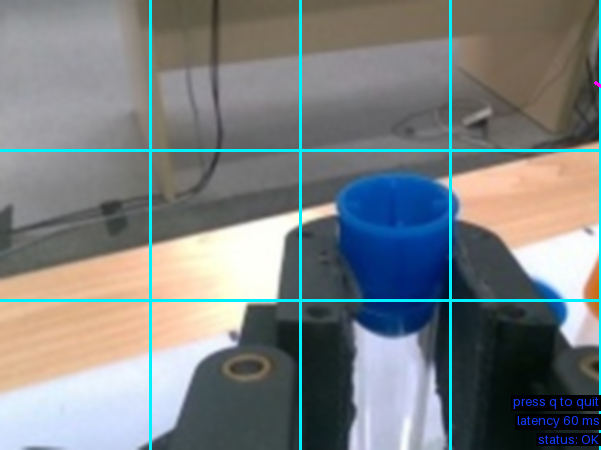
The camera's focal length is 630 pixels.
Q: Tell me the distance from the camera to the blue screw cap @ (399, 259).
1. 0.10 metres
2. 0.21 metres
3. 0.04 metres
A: 1
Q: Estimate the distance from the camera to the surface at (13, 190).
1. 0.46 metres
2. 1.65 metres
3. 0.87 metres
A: 2
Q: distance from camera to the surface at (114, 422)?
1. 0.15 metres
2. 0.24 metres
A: 2
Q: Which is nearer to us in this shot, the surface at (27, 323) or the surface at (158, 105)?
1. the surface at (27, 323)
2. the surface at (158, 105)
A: 1
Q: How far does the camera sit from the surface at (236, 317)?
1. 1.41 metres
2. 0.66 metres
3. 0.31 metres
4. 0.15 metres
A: 3
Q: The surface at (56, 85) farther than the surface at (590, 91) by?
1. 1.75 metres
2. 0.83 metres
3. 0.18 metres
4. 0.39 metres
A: 4
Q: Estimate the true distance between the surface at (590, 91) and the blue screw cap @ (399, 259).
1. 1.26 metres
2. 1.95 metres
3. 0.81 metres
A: 2
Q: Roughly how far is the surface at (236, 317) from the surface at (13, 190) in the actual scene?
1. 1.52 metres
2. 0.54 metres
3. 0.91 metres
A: 1
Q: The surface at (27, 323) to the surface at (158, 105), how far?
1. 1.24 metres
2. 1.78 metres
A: 1
